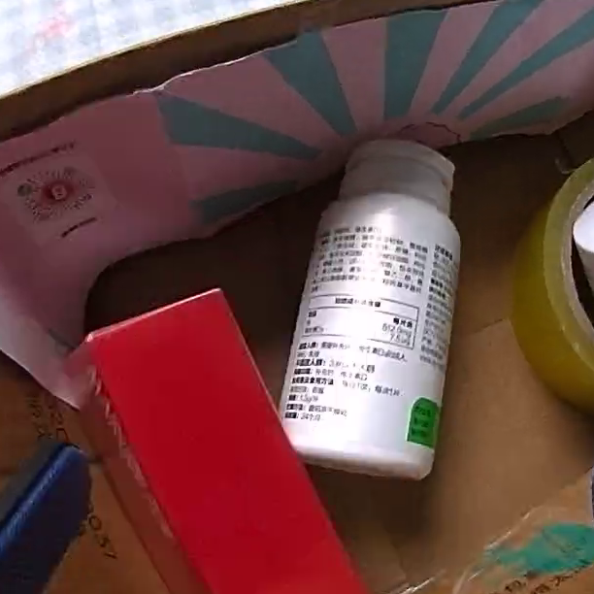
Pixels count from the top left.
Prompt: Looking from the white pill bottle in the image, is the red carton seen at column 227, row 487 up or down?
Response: down

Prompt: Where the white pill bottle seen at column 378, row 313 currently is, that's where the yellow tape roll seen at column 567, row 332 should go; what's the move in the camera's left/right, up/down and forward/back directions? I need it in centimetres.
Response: 6.2 left, 0.7 up, 1.2 back

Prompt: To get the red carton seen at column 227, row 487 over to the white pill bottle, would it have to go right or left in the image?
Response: right

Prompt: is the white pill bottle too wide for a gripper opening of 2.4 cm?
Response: yes

